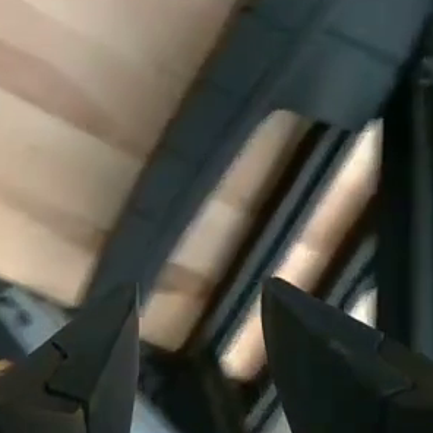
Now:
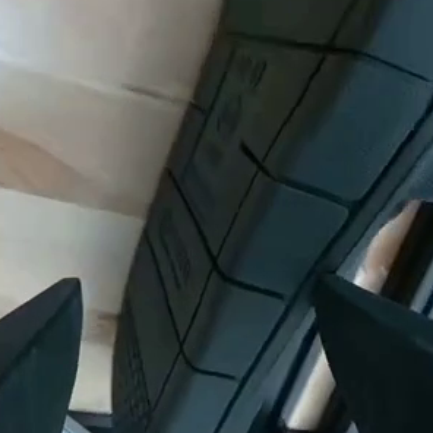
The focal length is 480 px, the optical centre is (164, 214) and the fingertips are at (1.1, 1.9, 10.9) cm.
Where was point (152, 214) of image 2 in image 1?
[151, 163]
